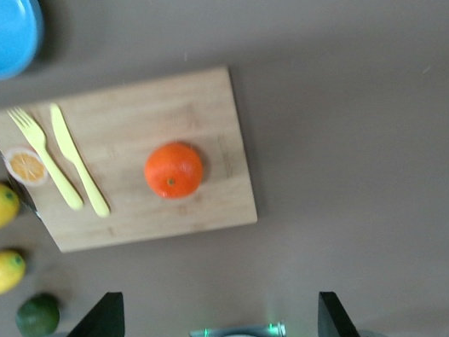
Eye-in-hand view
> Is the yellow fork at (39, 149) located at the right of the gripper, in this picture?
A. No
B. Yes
A.
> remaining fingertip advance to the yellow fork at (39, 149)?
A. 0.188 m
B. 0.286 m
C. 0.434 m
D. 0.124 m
B.
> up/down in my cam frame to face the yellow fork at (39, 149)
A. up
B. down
A.
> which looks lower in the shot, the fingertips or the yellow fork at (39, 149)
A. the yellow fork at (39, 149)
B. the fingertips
B.
